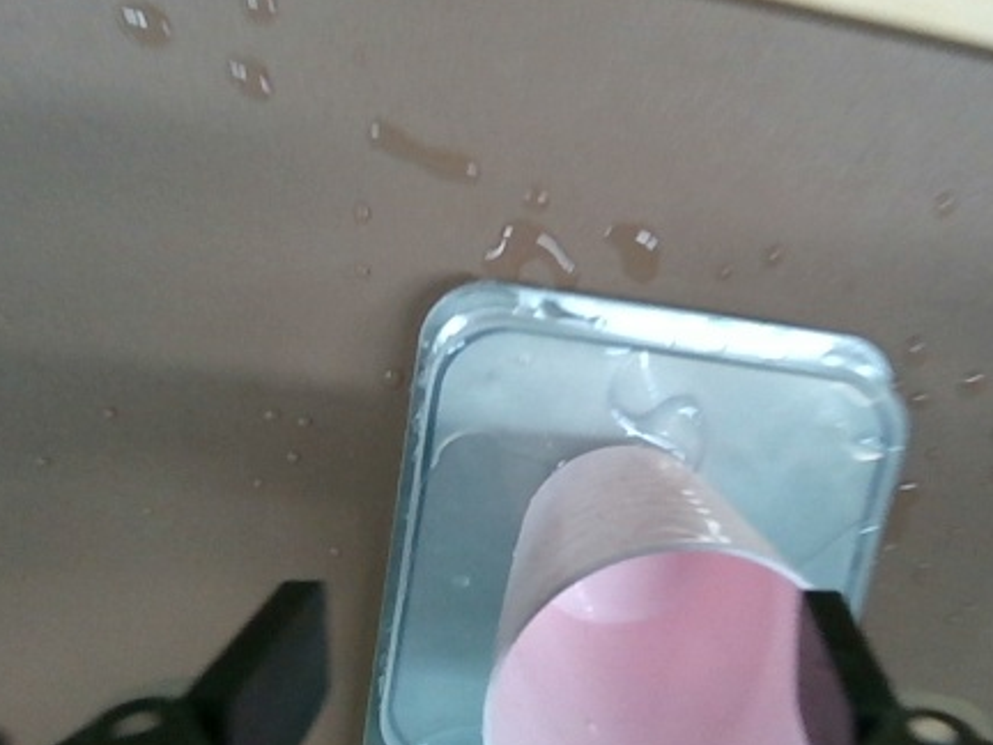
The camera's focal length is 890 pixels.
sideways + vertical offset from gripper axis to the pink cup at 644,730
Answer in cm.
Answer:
1.6 right, 4.2 down
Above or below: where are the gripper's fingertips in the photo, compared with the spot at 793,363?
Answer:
Below.
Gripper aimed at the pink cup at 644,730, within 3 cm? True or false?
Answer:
False.
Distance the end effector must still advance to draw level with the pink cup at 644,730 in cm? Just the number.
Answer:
4.4
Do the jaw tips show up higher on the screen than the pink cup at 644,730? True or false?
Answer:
True.
